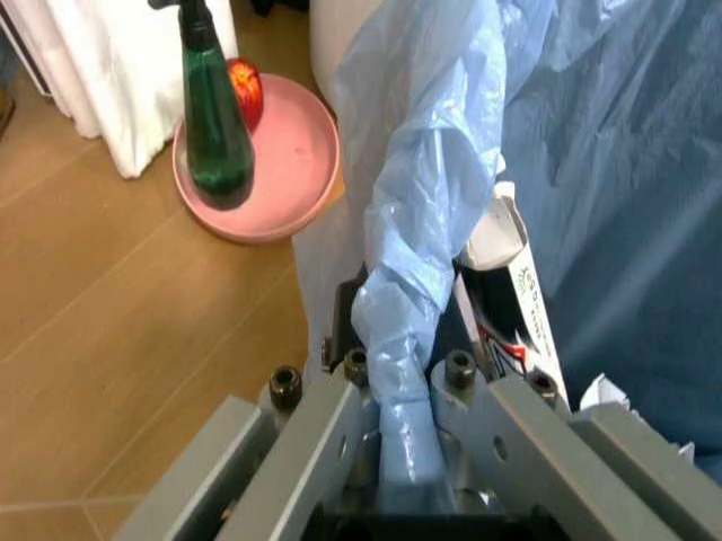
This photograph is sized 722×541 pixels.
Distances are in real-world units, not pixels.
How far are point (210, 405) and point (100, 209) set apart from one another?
23.4 cm

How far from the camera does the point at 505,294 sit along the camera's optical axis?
6.20 inches

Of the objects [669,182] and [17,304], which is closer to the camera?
[669,182]

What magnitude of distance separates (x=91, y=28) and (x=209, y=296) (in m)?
0.226

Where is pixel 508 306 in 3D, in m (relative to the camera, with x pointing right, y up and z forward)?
(0.066, -0.011, 0.159)

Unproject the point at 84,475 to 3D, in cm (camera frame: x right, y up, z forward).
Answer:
(-26.0, -14.3, 33.9)

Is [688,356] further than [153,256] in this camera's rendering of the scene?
No

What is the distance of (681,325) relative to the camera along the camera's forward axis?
196 millimetres

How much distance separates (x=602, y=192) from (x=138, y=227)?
0.466 m

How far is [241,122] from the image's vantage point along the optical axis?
41.1cm

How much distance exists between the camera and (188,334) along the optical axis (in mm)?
400

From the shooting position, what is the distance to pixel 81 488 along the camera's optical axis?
1.099ft

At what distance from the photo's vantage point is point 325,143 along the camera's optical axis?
1.637 ft

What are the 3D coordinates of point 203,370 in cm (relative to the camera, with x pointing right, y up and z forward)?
(-16.7, -7.9, 38.9)

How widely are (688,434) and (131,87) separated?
0.532m

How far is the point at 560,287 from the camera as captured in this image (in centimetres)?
22.7

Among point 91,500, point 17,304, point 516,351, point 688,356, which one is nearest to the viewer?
point 516,351

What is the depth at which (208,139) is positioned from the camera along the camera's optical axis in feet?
1.291

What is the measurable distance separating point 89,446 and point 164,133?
28.0 cm

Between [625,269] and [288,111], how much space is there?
43.1cm

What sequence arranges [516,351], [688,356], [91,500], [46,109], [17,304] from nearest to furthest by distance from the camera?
[516,351] → [688,356] → [91,500] → [17,304] → [46,109]

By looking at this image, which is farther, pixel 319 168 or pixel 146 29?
pixel 319 168

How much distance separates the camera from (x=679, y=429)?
0.211 m
